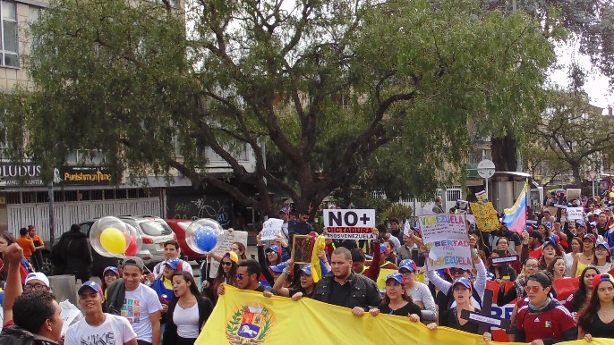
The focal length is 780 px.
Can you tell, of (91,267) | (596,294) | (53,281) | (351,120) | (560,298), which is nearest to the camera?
(596,294)

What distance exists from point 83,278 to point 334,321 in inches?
434

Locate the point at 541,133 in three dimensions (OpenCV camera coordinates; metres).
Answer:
(12.54, -2.11, 40.87)

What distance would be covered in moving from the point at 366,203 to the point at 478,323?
24.1 meters

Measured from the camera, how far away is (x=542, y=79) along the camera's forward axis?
2073 cm

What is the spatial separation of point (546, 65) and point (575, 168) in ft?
79.4

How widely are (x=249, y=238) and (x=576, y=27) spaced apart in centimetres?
1675

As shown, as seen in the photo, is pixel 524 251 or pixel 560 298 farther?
pixel 524 251

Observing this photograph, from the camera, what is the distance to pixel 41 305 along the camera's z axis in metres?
4.03

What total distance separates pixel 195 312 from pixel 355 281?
172 centimetres

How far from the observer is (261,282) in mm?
12024

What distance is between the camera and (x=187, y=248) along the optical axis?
2454 cm

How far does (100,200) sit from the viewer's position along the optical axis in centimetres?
3218

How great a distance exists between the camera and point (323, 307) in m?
7.53

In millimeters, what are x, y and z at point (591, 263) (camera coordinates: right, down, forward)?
(4300, 1369, 11374)

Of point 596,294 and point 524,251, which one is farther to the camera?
point 524,251

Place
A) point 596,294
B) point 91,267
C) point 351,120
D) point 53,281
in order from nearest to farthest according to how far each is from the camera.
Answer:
point 596,294, point 53,281, point 91,267, point 351,120

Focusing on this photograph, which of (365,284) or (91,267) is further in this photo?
(91,267)

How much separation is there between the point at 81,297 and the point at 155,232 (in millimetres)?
17894

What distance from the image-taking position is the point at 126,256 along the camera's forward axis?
34.4 feet

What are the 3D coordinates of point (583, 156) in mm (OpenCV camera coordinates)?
(15736, -925, 43173)

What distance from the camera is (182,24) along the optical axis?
20.3 meters

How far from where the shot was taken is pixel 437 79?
1911 centimetres
